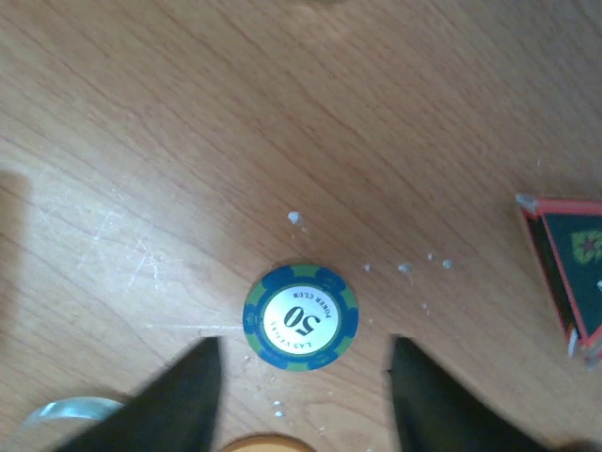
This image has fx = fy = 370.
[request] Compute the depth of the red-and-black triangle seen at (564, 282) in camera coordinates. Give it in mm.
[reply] The depth is 124 mm.
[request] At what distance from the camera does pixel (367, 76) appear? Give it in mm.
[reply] About 112 mm.
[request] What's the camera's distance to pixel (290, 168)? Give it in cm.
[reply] Estimated at 11.7 cm.
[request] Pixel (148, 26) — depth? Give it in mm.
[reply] About 105 mm from the camera.
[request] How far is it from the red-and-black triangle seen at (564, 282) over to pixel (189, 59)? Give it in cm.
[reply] They're about 14.1 cm apart.
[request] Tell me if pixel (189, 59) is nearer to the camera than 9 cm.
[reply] no
